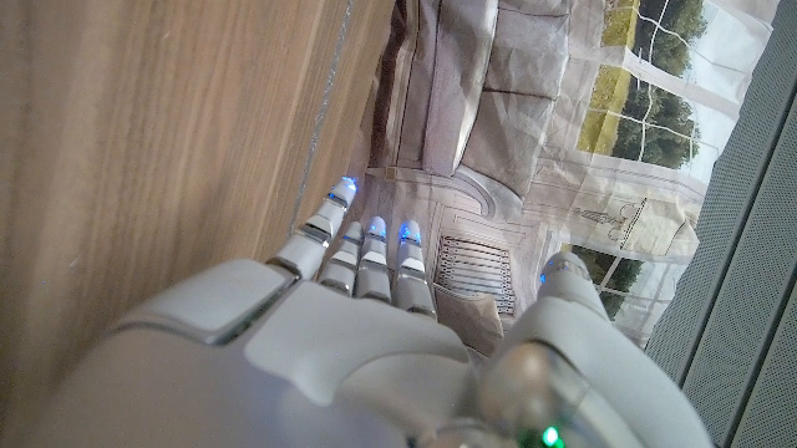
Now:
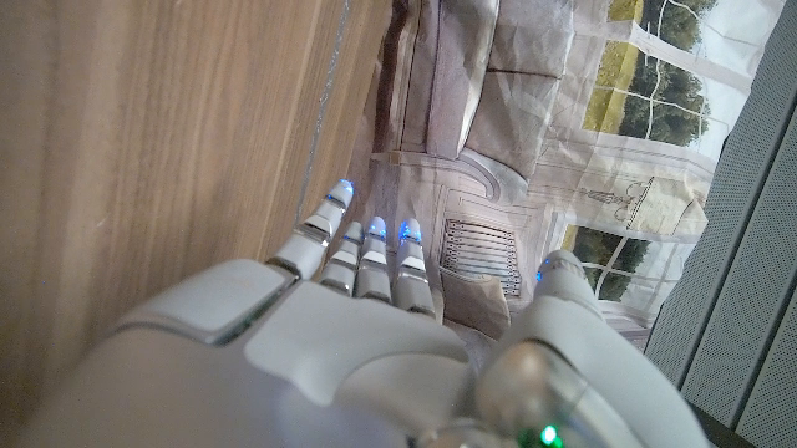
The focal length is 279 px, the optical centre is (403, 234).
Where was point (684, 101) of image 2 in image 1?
[675, 125]
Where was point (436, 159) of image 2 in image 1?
[432, 176]
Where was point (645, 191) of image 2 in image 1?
[638, 212]
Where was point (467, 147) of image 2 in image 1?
[463, 164]
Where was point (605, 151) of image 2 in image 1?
[599, 172]
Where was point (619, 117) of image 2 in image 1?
[612, 139]
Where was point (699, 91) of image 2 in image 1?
[689, 116]
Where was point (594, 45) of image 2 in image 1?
[588, 68]
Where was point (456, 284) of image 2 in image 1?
[450, 301]
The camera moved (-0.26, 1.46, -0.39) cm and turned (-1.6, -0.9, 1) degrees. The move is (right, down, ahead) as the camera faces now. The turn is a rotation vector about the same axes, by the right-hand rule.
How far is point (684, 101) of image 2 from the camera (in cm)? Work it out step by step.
In image 1: (675, 125)
Lens distortion: small, but non-square pixels can throw off triangulation
Estimated depth ≈ 55.6 cm
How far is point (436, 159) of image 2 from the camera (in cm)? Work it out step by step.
In image 1: (432, 176)
Lens distortion: small
With the camera's turn undone = (432, 176) rotated by (1.6, 0.9, -1) degrees = (436, 167)
Disparity in y = 167 − 159 = 8 px, too small to triangulate
Estimated depth ≈ 56.1 cm
